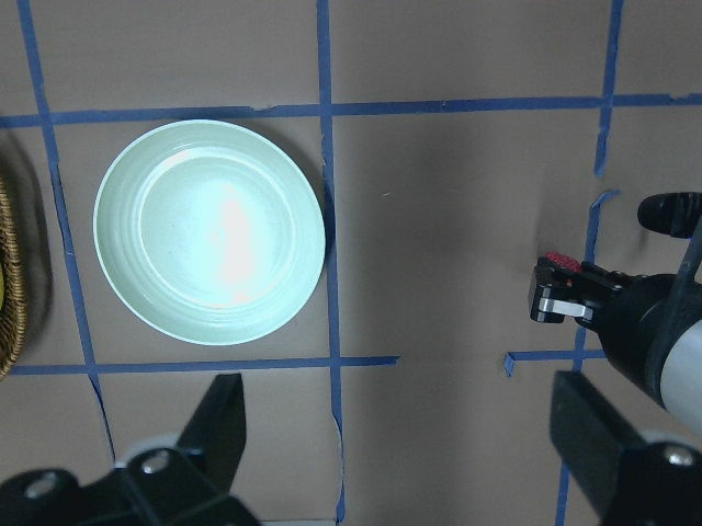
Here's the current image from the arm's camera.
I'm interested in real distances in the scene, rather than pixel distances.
From the point at (437, 408) to the point at (283, 102) it is 33.0 centimetres.
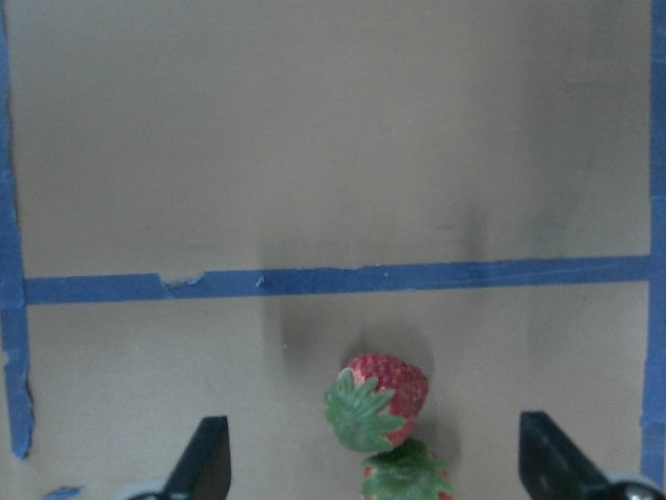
From the point at (367, 467) to the point at (626, 151) it is 15.1 centimetres.
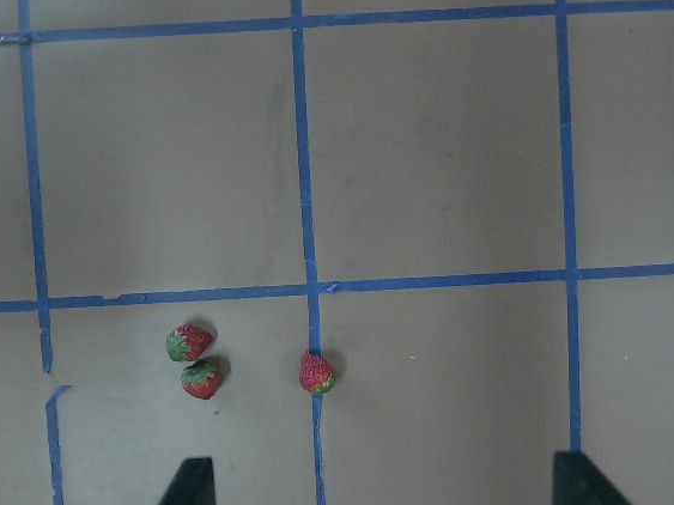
From the point at (521, 189) to the point at (262, 175) it is 23.4 centimetres.
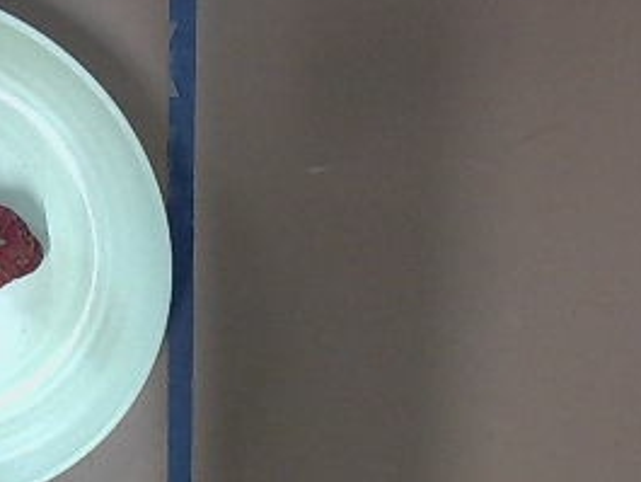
From the point at (194, 265) to the point at (540, 37) it is 15.2 centimetres.
